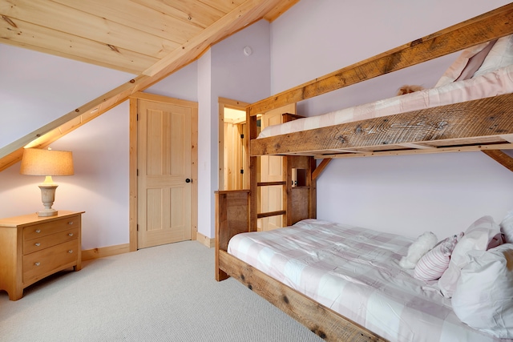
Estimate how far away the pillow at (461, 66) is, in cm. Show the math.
Endpoints: (434, 87), (496, 40)
Real size ≈ 43.1 cm
Size in pixels = √((496 − 434)² + (87 − 40)²) = 78 px
Focal length ≈ 230 px
Distance = focal length × real size ÷ size in pixels = 230 × 43.1 ÷ 78 = 127.1 cm
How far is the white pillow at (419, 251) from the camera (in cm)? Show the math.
Endpoints: (434, 233), (401, 267)
Real size ≈ 29.8 cm
Size in pixels = √((434 − 401)² + (267 − 233)²) = 47 px
Distance = focal length × real size ÷ size in pixels = 230 × 29.8 ÷ 47 = 145.8 cm
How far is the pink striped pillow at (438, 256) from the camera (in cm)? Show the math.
Endpoints: (462, 232), (426, 281)
Real size ≈ 33.4 cm
Size in pixels = √((462 − 426)² + (281 − 232)²) = 61 px
Distance = focal length × real size ÷ size in pixels = 230 × 33.4 ÷ 61 = 125.9 cm
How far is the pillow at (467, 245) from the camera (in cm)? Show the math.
Endpoints: (494, 221), (438, 287)
Real size ≈ 40.6 cm
Size in pixels = √((494 − 438)² + (287 − 221)²) = 87 px
Distance = focal length × real size ÷ size in pixels = 230 × 40.6 ÷ 87 = 107.3 cm
